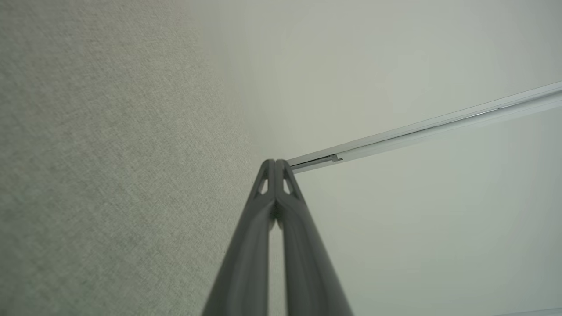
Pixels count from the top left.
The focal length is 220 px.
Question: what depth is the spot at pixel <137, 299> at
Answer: 141 mm

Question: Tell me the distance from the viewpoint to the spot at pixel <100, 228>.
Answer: 133 mm

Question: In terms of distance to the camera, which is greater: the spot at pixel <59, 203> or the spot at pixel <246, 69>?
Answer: the spot at pixel <246, 69>

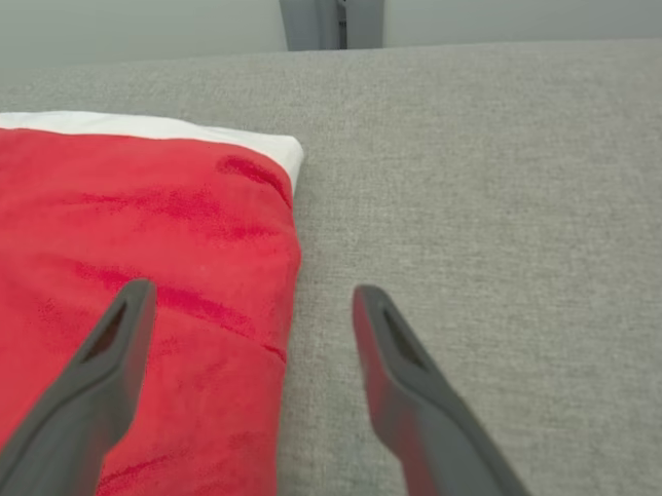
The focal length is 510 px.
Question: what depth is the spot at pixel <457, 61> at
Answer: 292 mm

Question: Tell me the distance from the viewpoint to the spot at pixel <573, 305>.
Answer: 197 mm

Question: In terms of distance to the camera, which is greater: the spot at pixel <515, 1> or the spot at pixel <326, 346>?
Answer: the spot at pixel <515, 1>

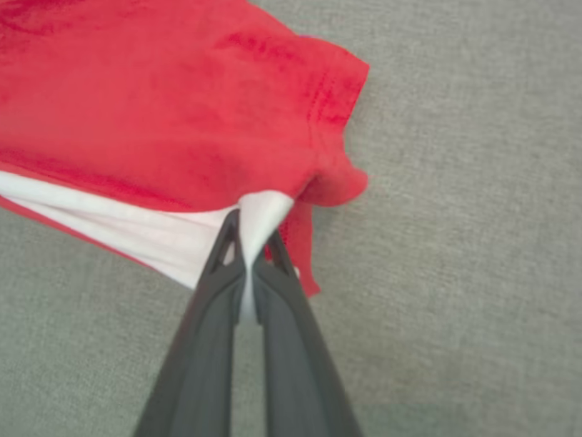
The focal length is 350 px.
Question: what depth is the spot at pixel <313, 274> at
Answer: 163 mm

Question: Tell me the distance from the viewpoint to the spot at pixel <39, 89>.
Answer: 187 mm

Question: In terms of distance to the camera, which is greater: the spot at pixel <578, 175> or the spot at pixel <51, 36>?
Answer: the spot at pixel <51, 36>

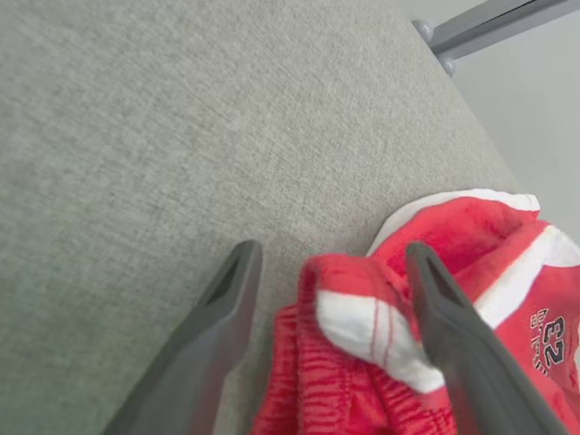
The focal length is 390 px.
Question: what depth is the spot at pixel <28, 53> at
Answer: 99 mm

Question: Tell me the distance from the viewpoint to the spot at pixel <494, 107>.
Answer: 592 mm

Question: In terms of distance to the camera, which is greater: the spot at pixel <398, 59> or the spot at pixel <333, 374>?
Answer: the spot at pixel <398, 59>

